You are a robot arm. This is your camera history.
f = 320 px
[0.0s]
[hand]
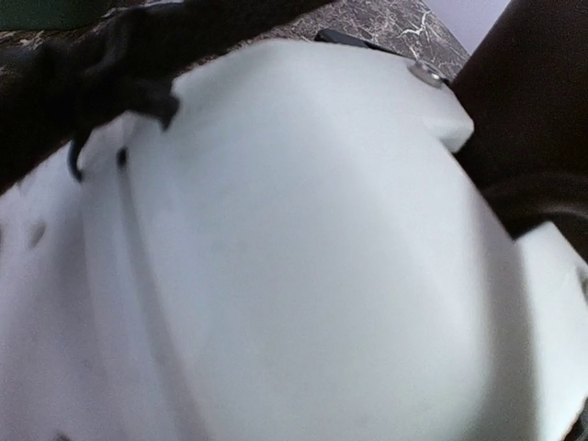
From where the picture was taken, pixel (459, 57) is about 37.9cm away.
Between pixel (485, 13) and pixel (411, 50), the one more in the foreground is pixel (411, 50).
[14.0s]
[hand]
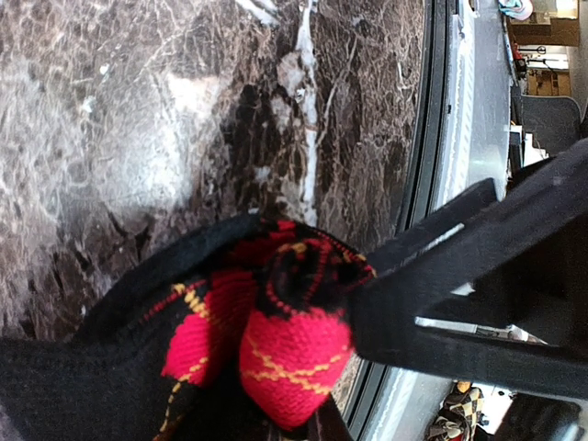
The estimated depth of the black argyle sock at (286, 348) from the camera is 5.7cm.
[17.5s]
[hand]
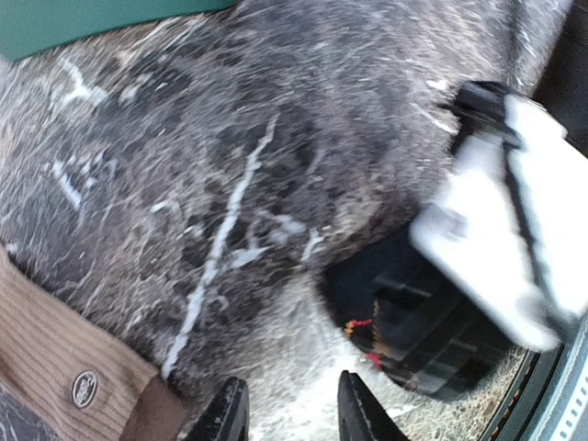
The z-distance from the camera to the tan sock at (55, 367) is 13.4cm.
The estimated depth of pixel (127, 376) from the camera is 14.0cm.
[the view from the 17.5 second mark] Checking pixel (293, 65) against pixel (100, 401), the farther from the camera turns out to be pixel (293, 65).
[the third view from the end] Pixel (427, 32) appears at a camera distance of 34.5cm.
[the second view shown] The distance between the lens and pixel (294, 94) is 9.5cm.
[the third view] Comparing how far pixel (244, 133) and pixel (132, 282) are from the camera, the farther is pixel (244, 133).
